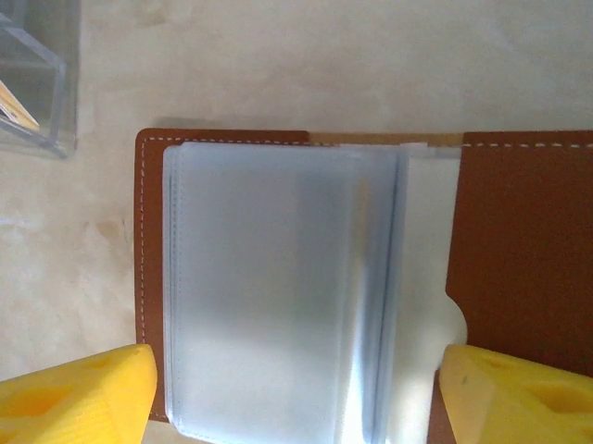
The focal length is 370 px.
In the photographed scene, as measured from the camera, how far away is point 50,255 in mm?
147

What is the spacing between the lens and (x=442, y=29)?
96mm

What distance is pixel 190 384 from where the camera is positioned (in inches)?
4.74

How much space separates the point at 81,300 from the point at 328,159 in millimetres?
117

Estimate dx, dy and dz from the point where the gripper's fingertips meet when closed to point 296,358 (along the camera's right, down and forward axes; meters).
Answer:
(-0.001, 0.005, 0.016)

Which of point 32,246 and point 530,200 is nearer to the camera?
point 530,200

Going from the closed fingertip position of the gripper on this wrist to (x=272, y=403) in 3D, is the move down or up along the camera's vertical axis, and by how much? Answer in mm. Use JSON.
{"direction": "down", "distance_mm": 20}

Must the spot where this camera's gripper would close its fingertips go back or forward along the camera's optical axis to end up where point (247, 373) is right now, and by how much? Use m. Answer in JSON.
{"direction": "forward", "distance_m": 0.021}

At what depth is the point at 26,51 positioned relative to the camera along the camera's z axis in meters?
0.119

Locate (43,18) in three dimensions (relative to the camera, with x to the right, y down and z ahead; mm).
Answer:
(-88, -72, 126)

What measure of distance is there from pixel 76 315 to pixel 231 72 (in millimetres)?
115

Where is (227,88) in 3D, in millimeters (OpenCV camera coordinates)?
(-22, -44, 116)

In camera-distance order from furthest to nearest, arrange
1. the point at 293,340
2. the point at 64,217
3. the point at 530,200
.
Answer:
the point at 64,217 → the point at 293,340 → the point at 530,200

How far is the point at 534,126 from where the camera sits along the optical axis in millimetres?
93

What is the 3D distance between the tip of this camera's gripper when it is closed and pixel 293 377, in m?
0.021

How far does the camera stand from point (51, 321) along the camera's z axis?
15.2 cm

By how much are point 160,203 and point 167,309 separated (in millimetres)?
35

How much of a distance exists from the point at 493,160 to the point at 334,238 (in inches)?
1.74

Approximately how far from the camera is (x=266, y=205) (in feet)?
0.347

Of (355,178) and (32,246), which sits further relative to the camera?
(32,246)

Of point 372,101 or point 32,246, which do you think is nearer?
point 372,101

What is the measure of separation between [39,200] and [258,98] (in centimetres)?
10.1

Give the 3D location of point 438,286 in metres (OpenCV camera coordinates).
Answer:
(0.038, 0.016, 0.096)

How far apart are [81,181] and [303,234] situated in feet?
0.304

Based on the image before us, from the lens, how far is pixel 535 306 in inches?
3.57

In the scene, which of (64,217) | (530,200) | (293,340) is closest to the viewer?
(530,200)

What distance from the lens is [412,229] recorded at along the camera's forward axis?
3.79 inches
